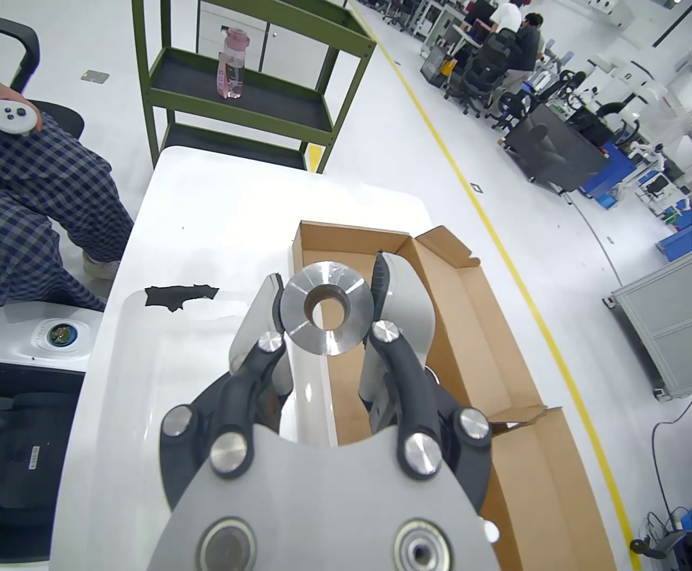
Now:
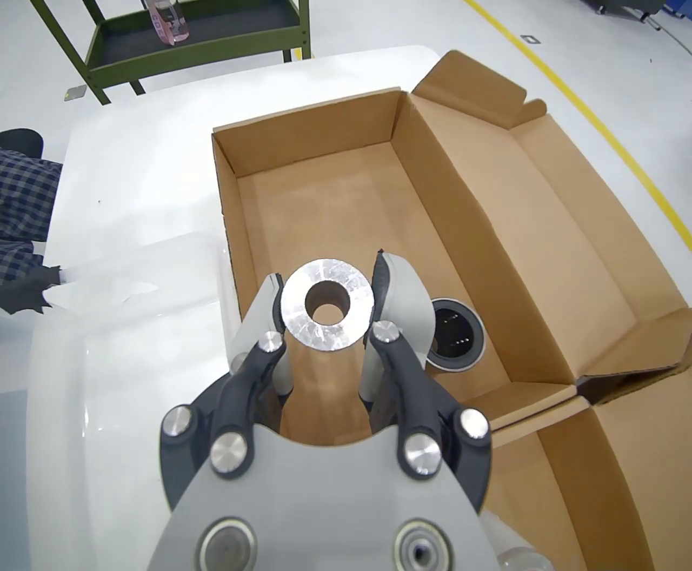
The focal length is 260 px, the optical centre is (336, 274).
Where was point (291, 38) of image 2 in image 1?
[321, 138]
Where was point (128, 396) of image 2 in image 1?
[190, 388]
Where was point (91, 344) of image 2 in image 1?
[162, 340]
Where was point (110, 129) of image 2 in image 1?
[196, 172]
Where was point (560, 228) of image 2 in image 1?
[476, 338]
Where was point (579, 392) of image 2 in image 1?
hidden
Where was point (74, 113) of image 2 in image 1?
[85, 93]
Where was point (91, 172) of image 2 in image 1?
[176, 200]
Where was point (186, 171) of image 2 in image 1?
[256, 230]
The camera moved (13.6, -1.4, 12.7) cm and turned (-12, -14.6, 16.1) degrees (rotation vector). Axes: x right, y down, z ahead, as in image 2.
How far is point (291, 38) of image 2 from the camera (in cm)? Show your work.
Match in image 1: (321, 138)
Lens distortion: too large to triangulate
Depth by eye ~ 72.1 cm
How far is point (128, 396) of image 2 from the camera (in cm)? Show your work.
Match in image 1: (190, 388)
Lens distortion: too large to triangulate
Depth by eye ~ 22.9 cm
